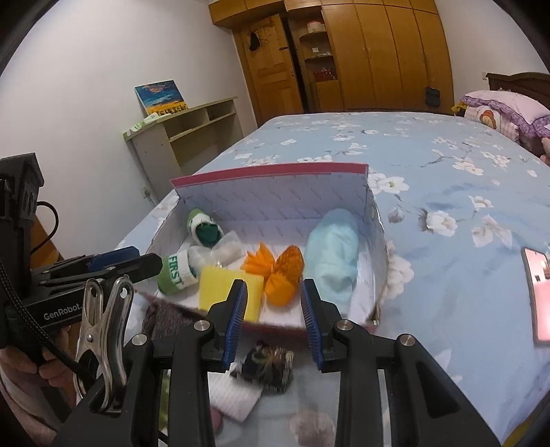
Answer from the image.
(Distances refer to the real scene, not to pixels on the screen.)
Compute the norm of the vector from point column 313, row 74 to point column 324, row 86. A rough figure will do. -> 40 cm.
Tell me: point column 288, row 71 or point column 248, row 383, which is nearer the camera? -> Point column 248, row 383.
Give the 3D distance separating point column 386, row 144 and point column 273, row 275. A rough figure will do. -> 54 cm.
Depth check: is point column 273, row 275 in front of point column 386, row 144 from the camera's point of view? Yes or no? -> Yes.
